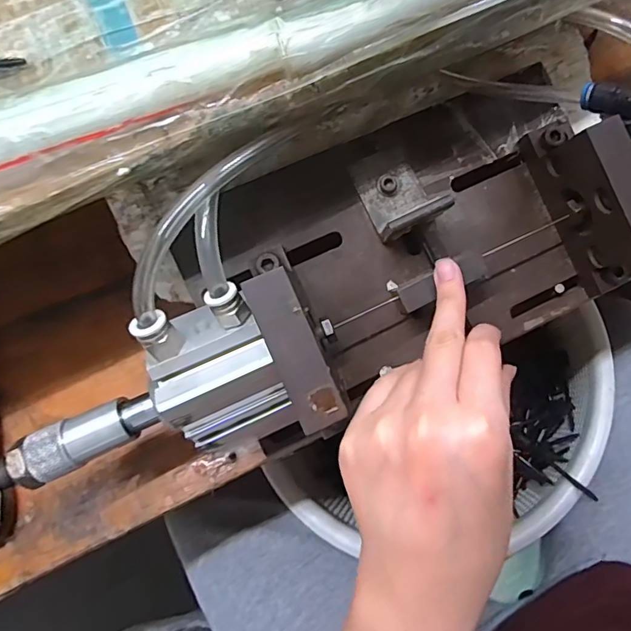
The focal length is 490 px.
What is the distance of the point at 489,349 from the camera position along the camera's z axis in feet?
0.68

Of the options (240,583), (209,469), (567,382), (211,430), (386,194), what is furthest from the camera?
(567,382)

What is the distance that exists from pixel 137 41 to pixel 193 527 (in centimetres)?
39.6

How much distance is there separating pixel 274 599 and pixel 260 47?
404 millimetres

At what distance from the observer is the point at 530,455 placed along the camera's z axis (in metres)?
0.46

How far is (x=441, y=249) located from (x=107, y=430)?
19.0 centimetres

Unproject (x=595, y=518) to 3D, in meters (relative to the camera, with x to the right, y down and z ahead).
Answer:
(0.243, 0.174, 0.402)

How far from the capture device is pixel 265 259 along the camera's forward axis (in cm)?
25.9

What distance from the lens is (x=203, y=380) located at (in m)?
0.22

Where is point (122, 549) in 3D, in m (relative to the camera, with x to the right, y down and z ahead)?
(-0.385, 0.486, 1.197)

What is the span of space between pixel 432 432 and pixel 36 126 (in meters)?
0.19

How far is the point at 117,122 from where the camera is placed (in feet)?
0.67

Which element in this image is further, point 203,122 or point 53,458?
point 53,458

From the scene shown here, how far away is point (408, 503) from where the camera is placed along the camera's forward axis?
19.0 cm

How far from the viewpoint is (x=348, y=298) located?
280mm

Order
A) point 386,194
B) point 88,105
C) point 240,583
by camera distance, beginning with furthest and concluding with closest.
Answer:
point 240,583
point 386,194
point 88,105

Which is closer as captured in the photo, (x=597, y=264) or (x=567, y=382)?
(x=597, y=264)

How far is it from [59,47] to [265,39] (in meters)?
0.10

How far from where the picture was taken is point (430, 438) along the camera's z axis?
181 mm

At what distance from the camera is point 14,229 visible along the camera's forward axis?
216 millimetres

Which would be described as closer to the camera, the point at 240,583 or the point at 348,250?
the point at 348,250

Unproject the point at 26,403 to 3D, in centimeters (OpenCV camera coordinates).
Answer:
(-16.4, 4.9, 33.6)

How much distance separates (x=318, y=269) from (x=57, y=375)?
0.17m
